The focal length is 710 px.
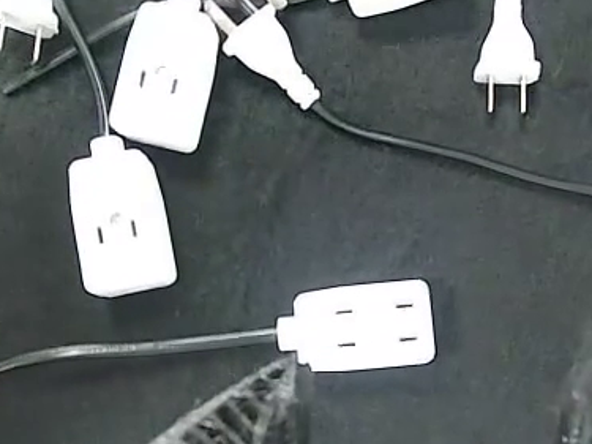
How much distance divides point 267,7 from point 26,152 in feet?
0.36

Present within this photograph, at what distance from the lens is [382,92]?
0.28 meters

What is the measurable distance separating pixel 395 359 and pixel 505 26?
0.13 m

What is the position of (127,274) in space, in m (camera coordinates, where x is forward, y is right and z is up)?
(0.273, -0.062, -0.020)

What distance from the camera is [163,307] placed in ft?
0.91

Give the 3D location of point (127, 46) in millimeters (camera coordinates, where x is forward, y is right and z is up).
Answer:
(295, -65, 68)

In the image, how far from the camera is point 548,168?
0.27 meters

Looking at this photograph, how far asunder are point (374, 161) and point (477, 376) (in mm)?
92

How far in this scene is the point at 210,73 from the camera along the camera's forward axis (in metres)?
0.28

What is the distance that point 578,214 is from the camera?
0.27 metres

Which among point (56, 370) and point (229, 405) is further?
point (56, 370)

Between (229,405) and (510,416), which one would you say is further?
(510,416)

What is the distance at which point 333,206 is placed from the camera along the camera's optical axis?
0.908 ft

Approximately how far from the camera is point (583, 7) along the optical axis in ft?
0.91

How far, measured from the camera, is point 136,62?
0.27 m

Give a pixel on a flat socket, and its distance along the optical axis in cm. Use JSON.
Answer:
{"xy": [355, 326], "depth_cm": 26.1}

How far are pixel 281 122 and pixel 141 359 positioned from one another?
10.5 cm
